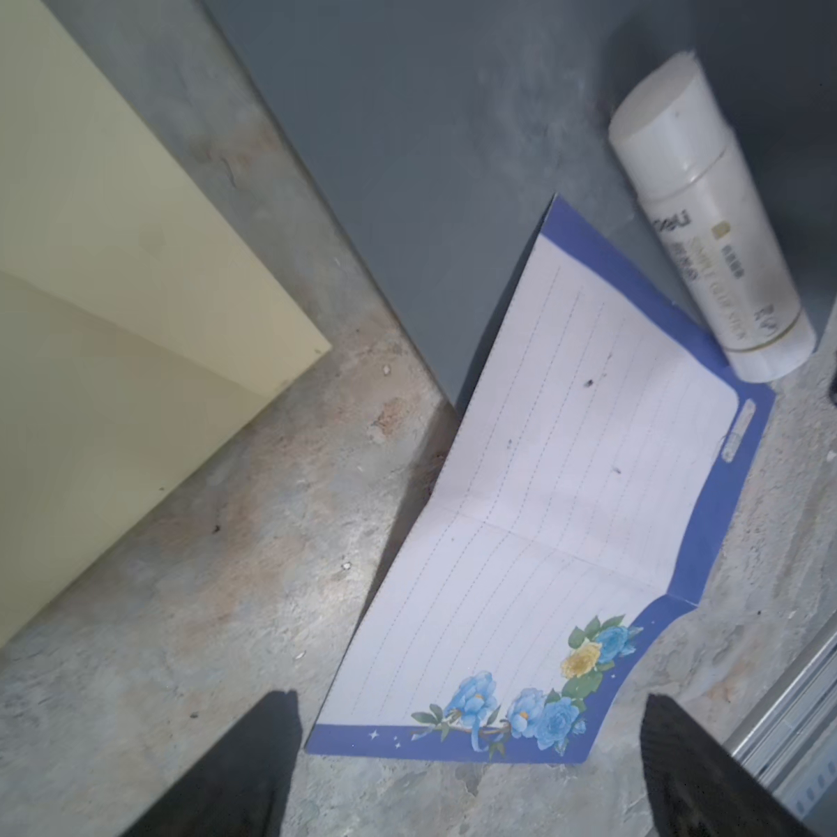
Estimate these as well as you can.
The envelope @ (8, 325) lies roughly 11 centimeters from the fingertips.
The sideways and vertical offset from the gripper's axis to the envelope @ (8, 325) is 9 centimeters to the left and 7 centimeters up.
